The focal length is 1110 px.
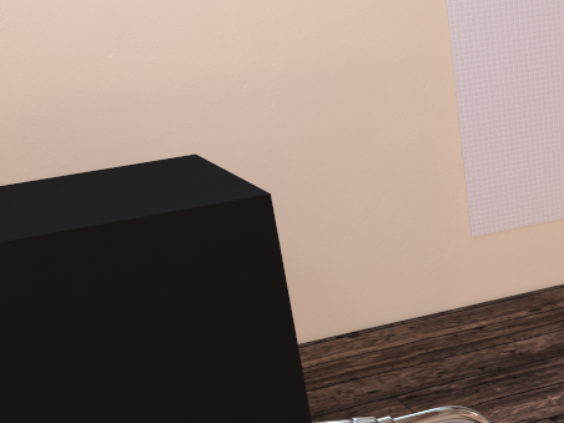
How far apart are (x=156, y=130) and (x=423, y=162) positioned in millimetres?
940

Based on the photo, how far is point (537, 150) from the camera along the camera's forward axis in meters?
4.05

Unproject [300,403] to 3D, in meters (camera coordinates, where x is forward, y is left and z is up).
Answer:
(2.76, -0.04, -0.48)

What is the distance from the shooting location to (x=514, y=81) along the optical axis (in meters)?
3.97

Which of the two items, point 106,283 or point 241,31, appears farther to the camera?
point 241,31

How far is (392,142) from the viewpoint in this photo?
3.89 metres

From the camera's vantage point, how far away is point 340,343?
3879 mm

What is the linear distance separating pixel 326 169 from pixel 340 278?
40cm

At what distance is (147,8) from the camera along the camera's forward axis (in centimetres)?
359

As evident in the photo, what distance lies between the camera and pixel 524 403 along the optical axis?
10.2 ft

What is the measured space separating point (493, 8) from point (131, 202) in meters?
1.74

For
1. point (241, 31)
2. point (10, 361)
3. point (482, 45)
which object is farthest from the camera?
point (482, 45)

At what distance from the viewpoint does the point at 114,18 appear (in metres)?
3.56

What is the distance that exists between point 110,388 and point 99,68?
129 cm

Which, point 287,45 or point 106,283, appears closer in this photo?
point 106,283

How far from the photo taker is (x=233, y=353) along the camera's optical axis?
8.79 ft

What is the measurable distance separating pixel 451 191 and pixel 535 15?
2.24ft

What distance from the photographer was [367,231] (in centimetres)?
392

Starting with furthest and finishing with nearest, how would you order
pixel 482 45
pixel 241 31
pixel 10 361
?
pixel 482 45 > pixel 241 31 > pixel 10 361

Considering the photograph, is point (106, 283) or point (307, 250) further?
point (307, 250)

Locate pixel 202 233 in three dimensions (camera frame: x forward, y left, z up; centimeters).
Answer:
(260, 18, -5)

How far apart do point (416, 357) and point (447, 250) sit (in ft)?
1.80

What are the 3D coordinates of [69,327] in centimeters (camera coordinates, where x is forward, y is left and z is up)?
(255, 48, -26)
